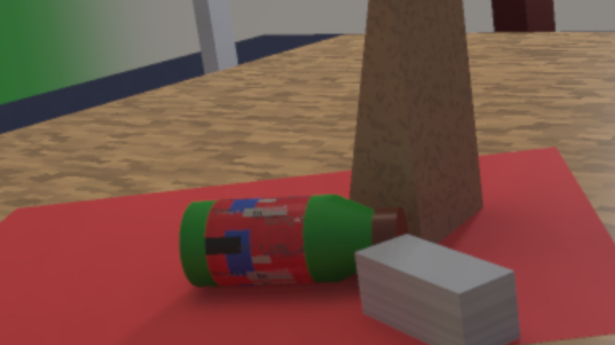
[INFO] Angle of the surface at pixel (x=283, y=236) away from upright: 24 degrees
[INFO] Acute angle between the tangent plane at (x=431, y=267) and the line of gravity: 90 degrees
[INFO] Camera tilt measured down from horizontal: 15 degrees
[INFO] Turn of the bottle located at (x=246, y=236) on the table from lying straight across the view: 16 degrees
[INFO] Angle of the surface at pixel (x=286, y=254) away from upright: 1 degree
